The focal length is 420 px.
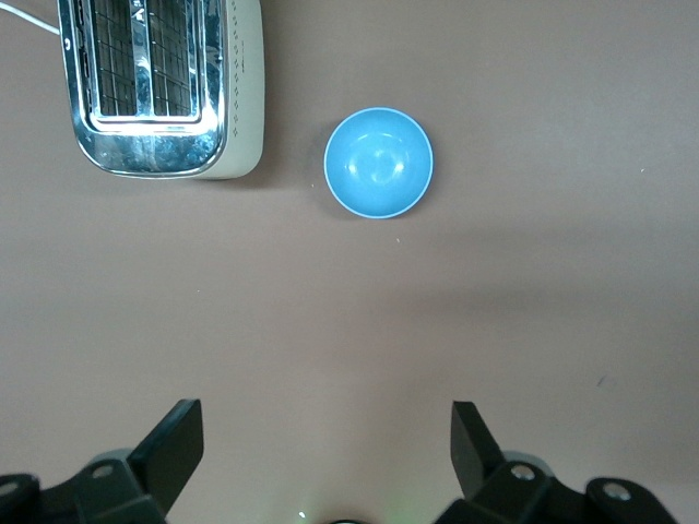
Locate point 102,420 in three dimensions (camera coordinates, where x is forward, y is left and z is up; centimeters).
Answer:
(65.1, 38.9, -23.9)

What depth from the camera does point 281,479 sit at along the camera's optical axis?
663 mm

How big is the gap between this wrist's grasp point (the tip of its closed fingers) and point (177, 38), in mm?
408

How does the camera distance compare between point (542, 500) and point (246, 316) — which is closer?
point (542, 500)

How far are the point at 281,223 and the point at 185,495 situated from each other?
18.37 inches

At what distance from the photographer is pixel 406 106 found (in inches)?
22.07

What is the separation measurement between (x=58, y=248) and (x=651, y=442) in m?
0.925

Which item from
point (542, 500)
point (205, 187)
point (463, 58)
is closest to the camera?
point (542, 500)

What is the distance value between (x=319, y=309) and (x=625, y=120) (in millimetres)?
484

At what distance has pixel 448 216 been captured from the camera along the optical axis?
58.5 cm

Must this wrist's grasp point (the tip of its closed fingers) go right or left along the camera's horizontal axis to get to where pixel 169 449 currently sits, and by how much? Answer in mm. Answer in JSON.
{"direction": "left", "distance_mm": 44}

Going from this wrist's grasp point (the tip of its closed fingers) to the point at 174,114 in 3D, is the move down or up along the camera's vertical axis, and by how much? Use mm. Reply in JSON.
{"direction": "up", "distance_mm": 211}

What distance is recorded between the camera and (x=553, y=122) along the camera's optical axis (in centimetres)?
55.7

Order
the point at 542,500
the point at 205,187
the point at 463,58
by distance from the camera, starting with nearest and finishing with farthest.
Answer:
the point at 542,500 → the point at 463,58 → the point at 205,187

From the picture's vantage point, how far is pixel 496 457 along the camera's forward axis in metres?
0.115

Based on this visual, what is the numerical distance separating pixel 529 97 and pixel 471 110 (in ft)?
0.251

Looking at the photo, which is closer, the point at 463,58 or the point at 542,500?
the point at 542,500

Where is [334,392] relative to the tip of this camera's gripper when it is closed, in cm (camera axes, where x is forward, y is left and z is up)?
(47.0, 1.7, -12.6)

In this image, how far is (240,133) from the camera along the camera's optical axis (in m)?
0.447

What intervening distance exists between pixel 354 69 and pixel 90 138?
325 mm

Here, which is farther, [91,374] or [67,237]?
[91,374]

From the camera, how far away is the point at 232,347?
2.049 ft

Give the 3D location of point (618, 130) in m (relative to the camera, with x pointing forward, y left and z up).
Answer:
(0.557, -0.353, 0.181)

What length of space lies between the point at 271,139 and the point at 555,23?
0.395 m

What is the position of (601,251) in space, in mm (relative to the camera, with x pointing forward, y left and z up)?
(587, -347, 21)

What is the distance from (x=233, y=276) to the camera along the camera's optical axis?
0.605 m

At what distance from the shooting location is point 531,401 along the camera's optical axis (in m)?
0.630
